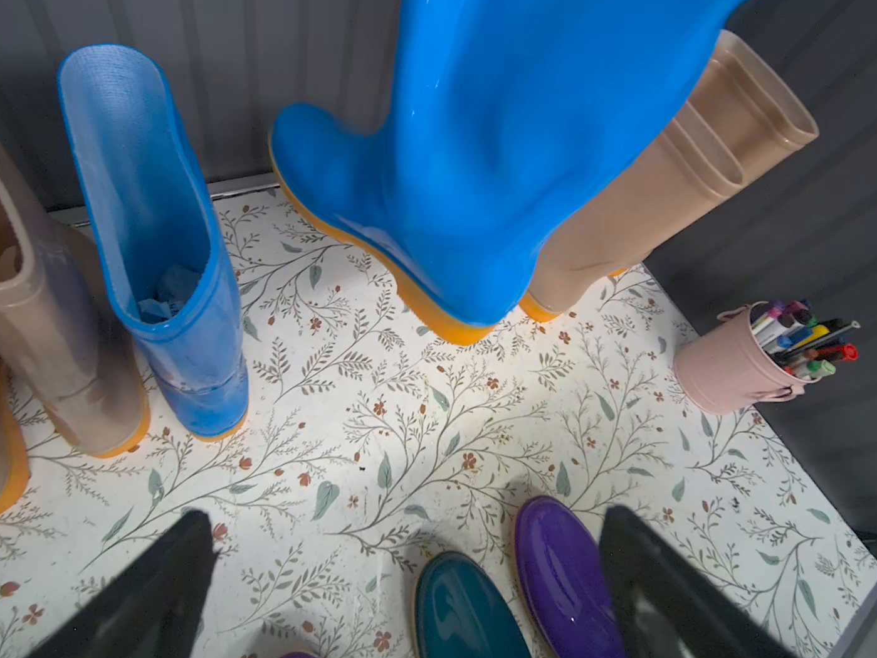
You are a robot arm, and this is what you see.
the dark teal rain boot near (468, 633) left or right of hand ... Right.
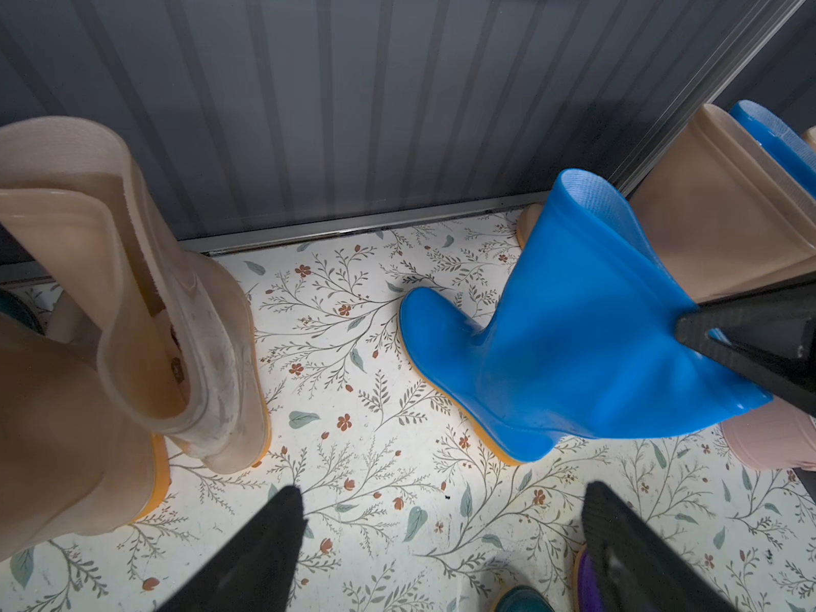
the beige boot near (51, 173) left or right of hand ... Left.
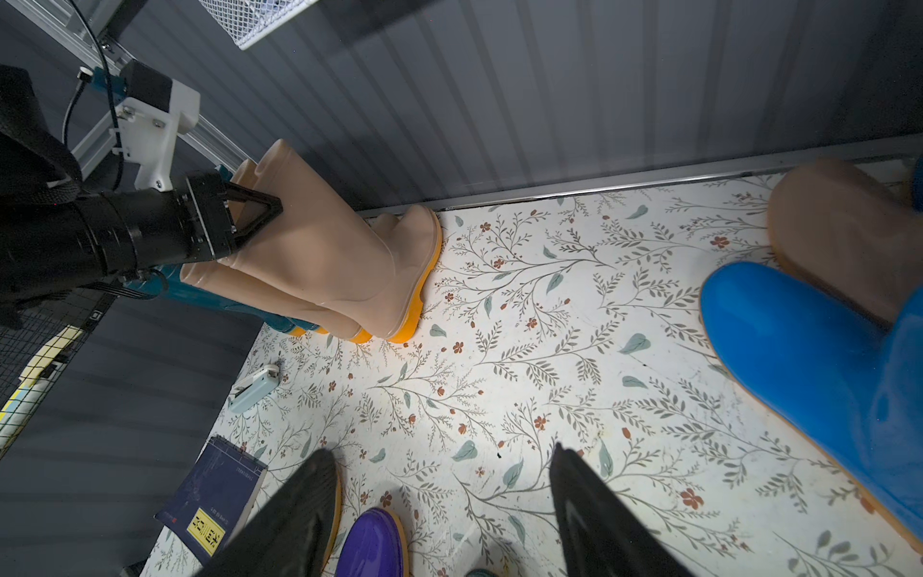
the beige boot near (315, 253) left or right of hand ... Left.
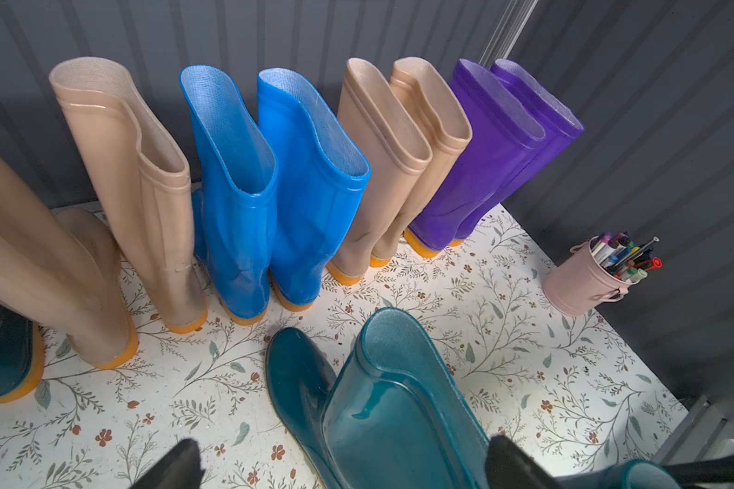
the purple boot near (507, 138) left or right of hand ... Right.
